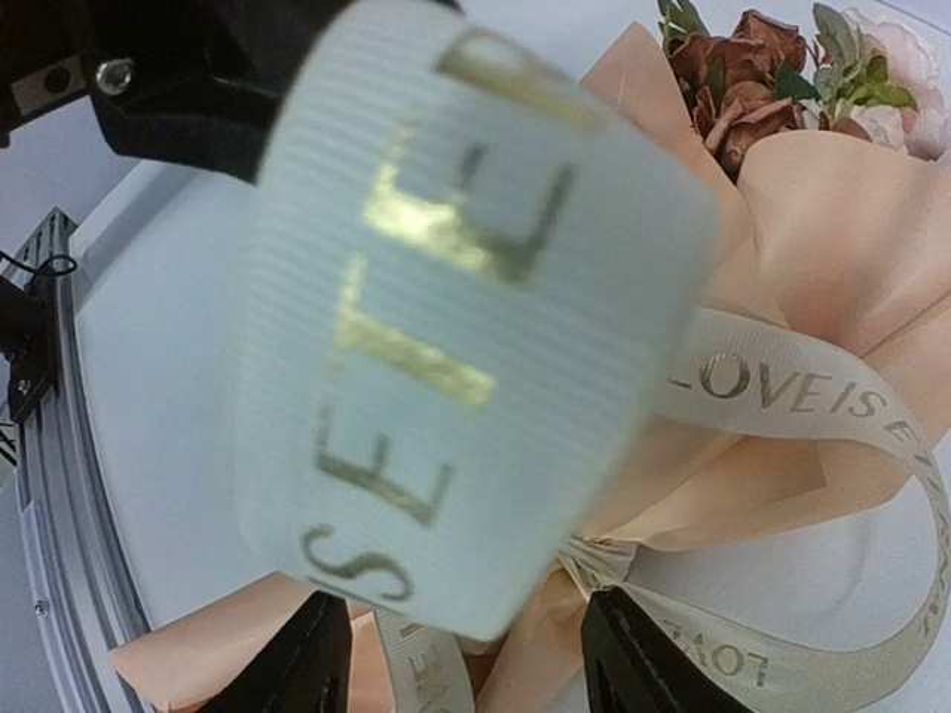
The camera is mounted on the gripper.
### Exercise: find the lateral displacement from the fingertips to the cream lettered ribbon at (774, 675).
right 8.2 cm

